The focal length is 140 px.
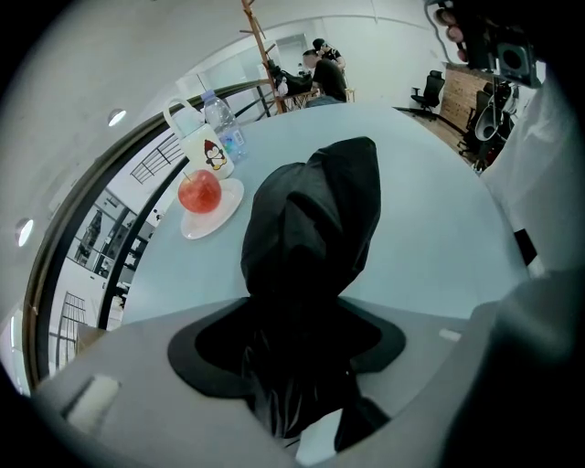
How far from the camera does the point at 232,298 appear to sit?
0.482 feet

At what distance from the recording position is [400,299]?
105mm

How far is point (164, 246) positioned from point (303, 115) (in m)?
0.652

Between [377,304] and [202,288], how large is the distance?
215mm

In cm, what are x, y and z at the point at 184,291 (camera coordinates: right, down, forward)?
(-16.0, 9.0, 16.7)

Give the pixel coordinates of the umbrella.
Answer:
[315, 229]

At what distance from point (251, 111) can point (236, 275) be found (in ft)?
12.603

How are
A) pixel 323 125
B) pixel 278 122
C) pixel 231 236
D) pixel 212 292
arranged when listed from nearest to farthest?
pixel 212 292, pixel 231 236, pixel 323 125, pixel 278 122

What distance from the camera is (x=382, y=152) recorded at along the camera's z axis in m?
0.230

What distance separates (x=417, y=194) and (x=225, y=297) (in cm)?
30.2

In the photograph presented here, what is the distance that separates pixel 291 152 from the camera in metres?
0.300

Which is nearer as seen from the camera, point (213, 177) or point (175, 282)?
point (175, 282)

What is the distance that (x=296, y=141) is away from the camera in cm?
33.1

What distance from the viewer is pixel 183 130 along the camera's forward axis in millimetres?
192

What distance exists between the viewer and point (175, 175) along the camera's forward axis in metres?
0.446

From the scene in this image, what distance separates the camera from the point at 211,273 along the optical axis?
17.2cm

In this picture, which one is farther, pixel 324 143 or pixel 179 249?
pixel 324 143

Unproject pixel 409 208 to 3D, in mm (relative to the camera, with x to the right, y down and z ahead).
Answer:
(162, -30, 152)
